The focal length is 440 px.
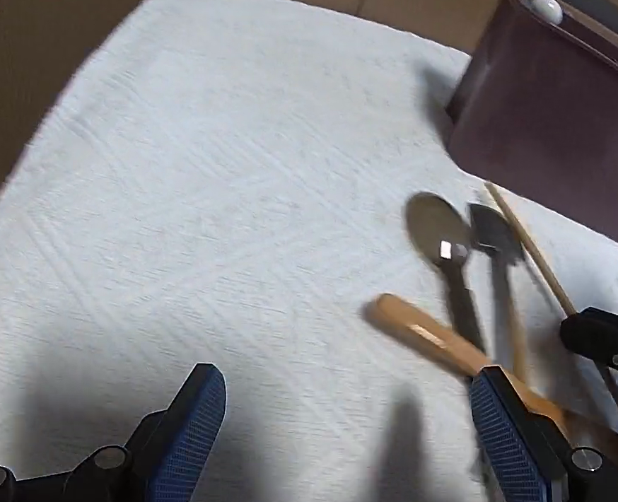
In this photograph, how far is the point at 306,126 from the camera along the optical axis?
22.9 centimetres

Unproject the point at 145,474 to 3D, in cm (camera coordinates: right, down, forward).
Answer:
(-3.2, 4.2, 7.1)

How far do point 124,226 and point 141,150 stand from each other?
44 millimetres

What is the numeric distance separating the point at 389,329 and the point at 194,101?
15.4cm

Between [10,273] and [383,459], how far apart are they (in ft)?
0.495

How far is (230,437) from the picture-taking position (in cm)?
12.6

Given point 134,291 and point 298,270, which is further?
point 298,270

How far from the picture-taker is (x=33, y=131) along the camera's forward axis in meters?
0.471

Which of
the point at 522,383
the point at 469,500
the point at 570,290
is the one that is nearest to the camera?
the point at 469,500

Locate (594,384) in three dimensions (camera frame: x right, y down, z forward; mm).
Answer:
(136, 65, 170)

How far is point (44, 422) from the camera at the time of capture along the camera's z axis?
0.112 meters

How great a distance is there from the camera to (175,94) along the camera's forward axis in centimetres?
21.7

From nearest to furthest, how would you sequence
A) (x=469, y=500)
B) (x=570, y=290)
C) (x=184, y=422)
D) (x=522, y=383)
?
(x=184, y=422)
(x=469, y=500)
(x=522, y=383)
(x=570, y=290)

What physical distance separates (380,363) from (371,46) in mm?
263

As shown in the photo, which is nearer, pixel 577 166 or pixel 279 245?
pixel 279 245

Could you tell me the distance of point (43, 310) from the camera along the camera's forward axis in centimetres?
13.3

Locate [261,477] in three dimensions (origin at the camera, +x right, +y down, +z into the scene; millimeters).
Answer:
(-16, 70, 121)

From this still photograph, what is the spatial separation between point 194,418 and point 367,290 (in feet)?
0.319

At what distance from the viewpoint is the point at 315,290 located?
0.550 ft

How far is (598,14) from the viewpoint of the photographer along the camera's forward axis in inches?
12.74

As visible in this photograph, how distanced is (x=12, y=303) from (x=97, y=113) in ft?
0.355

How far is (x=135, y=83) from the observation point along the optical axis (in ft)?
0.704

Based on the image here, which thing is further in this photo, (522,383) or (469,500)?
(522,383)
